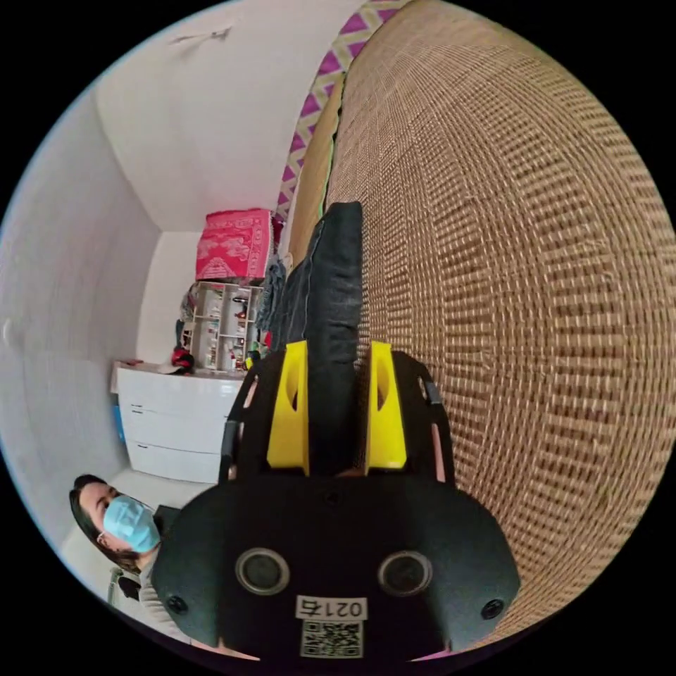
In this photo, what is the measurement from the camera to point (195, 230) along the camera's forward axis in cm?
212.5

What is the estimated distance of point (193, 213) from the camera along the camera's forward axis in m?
1.77

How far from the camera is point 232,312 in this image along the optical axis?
2.37 metres

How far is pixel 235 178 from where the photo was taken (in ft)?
4.66

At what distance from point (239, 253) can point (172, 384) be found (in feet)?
5.46

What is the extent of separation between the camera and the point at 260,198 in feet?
5.87

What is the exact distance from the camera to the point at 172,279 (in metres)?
2.08

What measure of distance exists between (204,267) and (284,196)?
4.118 feet

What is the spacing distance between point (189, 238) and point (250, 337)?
1754 millimetres

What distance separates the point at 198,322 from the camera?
2.20m

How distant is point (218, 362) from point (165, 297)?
1227mm

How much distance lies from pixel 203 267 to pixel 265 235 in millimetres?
851

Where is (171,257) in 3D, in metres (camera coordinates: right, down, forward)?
(-2.382, -1.208, 2.048)

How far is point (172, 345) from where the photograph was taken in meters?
2.11

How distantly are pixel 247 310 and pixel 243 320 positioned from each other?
0.13 meters

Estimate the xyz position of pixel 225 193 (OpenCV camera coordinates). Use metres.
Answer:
(-1.263, -1.639, 1.609)

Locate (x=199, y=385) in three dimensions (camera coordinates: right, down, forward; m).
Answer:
(-1.509, 0.452, 1.800)

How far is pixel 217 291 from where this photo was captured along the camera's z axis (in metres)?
2.30
